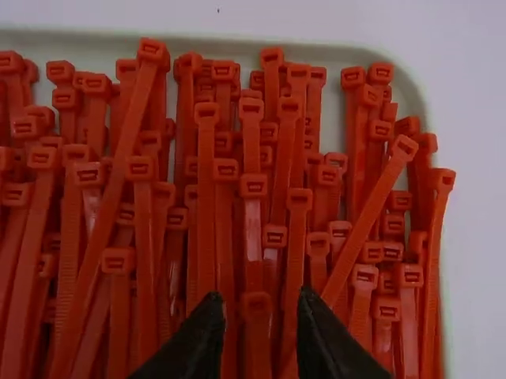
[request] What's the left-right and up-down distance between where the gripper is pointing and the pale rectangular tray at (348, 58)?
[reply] 0.038m to the right and 0.066m up.
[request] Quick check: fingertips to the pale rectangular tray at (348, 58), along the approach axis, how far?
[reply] Around 0.075m.
